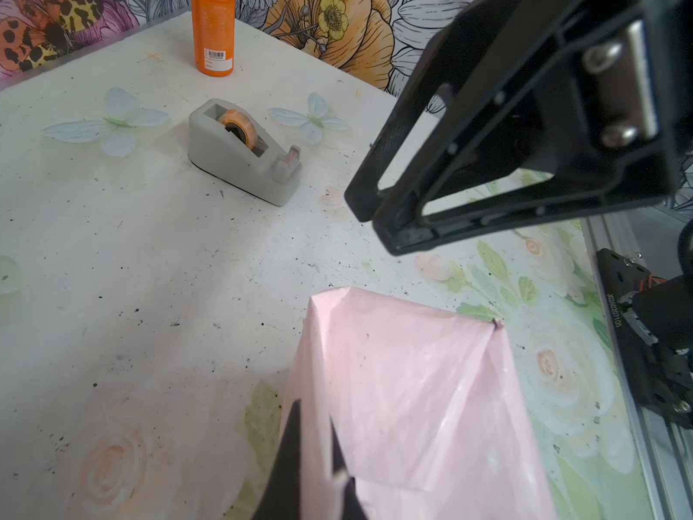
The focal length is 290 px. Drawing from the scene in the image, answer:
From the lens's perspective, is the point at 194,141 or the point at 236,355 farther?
the point at 194,141

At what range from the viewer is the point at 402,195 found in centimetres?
9.3

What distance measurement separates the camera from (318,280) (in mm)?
275

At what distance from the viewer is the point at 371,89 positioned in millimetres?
503

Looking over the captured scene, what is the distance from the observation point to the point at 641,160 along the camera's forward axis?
0.296ft

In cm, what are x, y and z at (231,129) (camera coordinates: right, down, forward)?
(-11.4, -12.1, 27.4)

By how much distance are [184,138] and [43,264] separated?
18.1cm

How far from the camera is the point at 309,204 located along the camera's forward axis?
1.054ft

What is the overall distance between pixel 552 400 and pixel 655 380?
134mm

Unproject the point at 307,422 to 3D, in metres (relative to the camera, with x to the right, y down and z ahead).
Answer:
(-0.011, 0.042, 0.081)

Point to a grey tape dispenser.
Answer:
[239,153]

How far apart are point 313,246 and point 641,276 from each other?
1.440 feet

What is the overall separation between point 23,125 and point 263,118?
252mm

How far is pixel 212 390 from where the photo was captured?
20.0 centimetres

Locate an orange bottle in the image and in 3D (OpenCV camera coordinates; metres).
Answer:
(212, 38), at (-0.173, -0.268, 0.350)

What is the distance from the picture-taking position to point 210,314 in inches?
8.86

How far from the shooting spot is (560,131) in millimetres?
94

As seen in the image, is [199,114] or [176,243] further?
[199,114]

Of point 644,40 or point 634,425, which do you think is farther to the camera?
point 634,425
